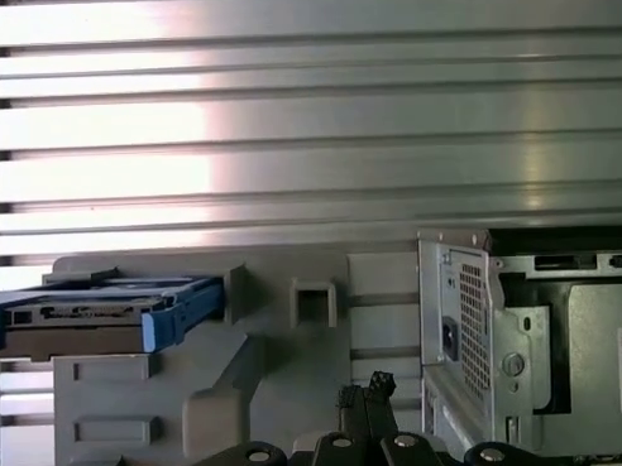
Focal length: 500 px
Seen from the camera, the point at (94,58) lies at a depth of 381 millimeters.
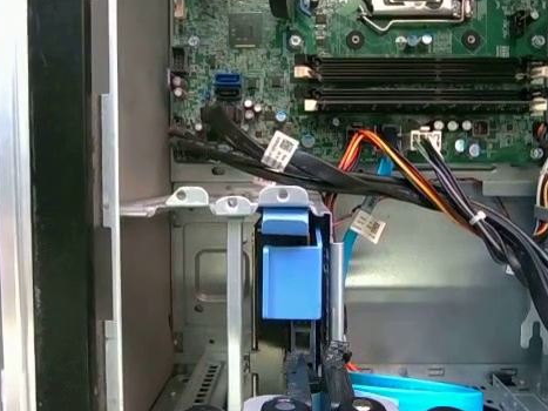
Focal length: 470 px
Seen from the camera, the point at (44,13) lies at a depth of 146 millimeters.
